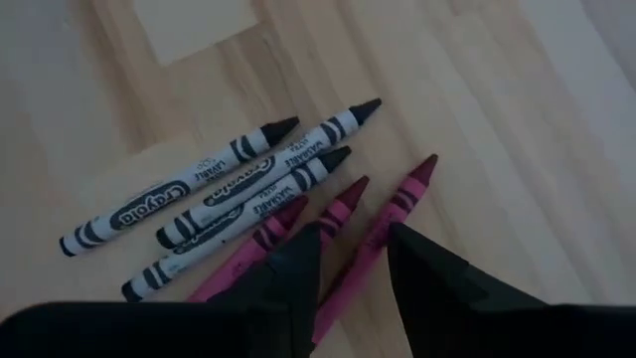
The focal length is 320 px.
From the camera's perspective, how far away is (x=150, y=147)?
4.62 inches

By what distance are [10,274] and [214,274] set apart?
0.237 ft

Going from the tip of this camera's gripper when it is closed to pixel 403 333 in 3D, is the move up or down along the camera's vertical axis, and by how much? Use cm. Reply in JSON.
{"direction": "down", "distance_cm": 3.6}

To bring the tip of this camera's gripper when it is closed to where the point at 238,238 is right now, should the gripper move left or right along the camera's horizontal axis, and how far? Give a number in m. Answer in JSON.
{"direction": "left", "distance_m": 0.040}

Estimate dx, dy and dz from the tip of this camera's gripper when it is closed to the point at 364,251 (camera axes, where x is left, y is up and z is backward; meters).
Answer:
(-0.004, -0.006, -0.004)

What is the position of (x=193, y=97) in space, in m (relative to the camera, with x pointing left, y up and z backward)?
(0.048, 0.030, -0.119)

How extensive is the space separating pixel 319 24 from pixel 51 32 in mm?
100

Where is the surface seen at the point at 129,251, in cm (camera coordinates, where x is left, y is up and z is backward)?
(6.8, -2.5, -11.4)

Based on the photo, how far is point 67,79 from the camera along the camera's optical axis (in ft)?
0.388

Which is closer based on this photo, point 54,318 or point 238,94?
point 54,318

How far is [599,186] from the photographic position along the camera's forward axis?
12.1cm

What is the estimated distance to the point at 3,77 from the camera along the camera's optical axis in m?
0.117

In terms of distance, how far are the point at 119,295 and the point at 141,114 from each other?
2.56 inches

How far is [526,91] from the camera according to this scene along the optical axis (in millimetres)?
123

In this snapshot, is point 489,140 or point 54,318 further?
point 489,140

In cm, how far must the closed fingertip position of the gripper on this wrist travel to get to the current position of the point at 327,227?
0.9

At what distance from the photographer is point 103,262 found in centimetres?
11.4

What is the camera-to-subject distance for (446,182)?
0.393 ft

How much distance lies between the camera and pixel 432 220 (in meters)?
0.119

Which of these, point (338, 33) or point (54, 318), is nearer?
point (54, 318)

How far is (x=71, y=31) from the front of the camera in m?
0.119

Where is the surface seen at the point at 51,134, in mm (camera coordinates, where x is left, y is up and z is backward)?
(99, 16, -116)

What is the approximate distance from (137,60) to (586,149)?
17.3 centimetres

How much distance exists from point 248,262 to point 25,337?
75mm

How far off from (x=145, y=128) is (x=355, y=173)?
78 mm
